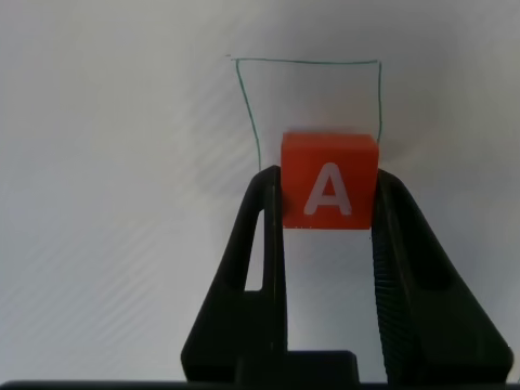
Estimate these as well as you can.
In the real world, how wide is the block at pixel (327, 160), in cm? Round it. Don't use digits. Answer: Three centimetres
